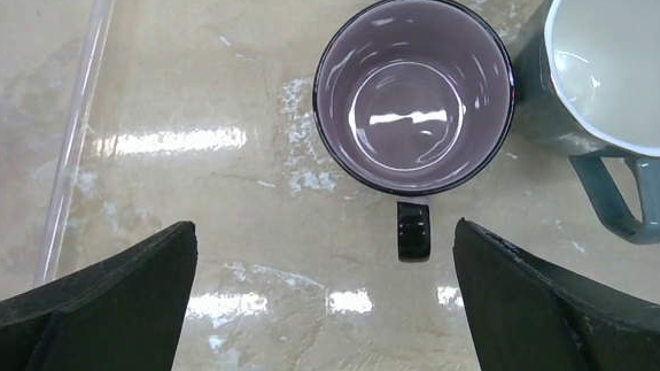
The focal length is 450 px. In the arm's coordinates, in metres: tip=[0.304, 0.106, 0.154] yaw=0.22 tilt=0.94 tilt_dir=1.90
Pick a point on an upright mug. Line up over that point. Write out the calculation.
Upright mug: pixel (416, 95)
Where the gripper would land: (359, 216)
Gap right in the picture: about 0.036 m
Gap up in the picture: about 0.074 m
Picture right, in the arm's axes = (cos(yaw), sin(yaw)) = (cos(0.22), sin(0.22)) = (0.976, 0.218)
Picture up, in the arm's axes = (-sin(yaw), cos(yaw)) = (-0.218, 0.976)
Move = gap right * picture right + gap up * picture up = 0.036 * (0.976, 0.218) + 0.074 * (-0.218, 0.976) = (0.019, 0.080) m
New position = tip + move = (0.304, 0.106) + (0.019, 0.080) = (0.323, 0.186) m
Distance to move = sqrt(0.019^2 + 0.080^2) = 0.082 m
Lined up to begin with (within 0.02 m)? 0.082 >= 0.02, so no
